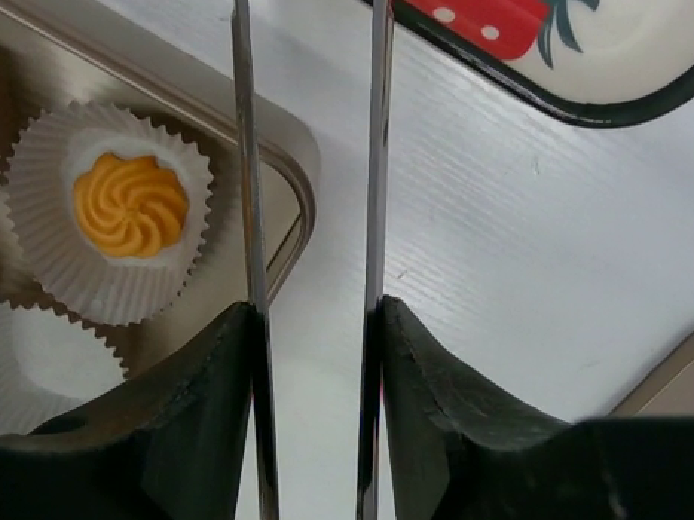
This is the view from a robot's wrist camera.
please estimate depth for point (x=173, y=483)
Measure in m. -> 0.074 metres
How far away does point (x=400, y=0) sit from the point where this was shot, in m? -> 0.185 metres
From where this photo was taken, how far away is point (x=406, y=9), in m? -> 0.185 metres
